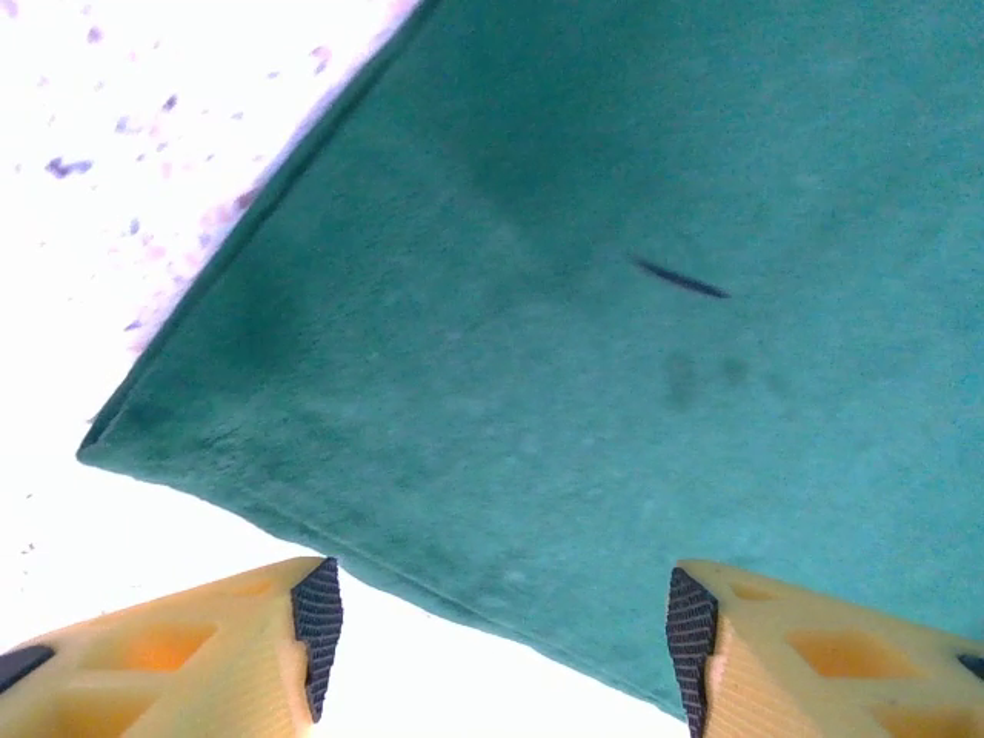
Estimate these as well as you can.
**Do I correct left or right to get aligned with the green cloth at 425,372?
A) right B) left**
B

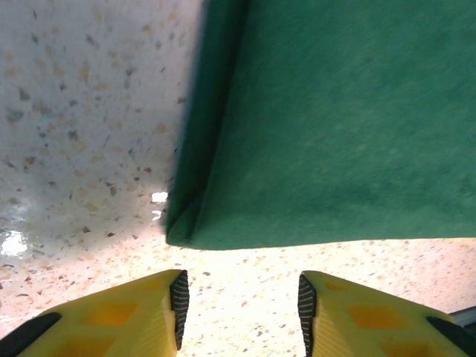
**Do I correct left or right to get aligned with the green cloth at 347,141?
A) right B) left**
A

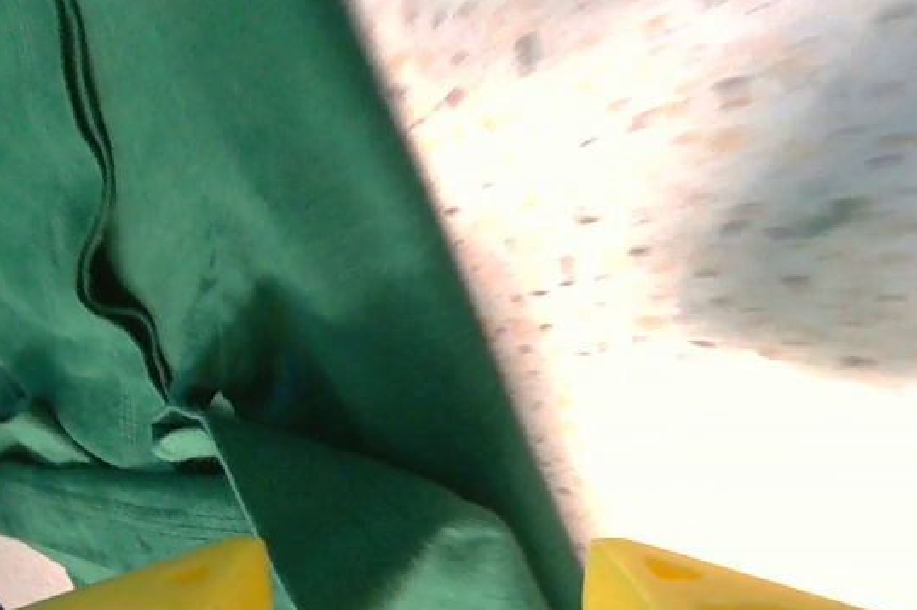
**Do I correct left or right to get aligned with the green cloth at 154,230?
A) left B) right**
A

